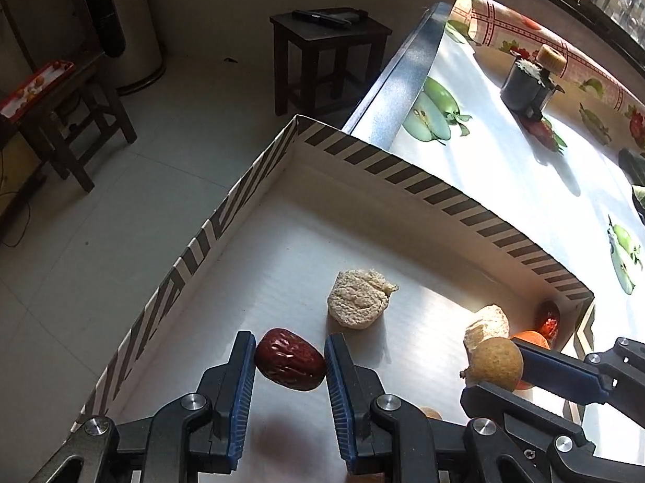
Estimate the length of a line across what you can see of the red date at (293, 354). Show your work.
Physical size ~ 1.9 cm
Opposite edges: (277, 383), (303, 339)
Size in pixels = sqrt((303 - 277)**2 + (383 - 339)**2) = 51 px
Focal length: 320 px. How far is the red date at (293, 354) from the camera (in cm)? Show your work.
Depth = focal length * physical size / size in pixels = 320 * 1.9 / 51 = 11.9 cm
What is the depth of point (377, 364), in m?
0.150
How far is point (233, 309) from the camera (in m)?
0.155
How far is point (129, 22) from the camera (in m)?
1.070
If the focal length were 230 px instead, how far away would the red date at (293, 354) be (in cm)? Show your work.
Depth = focal length * physical size / size in pixels = 230 * 1.9 / 51 = 8.6 cm
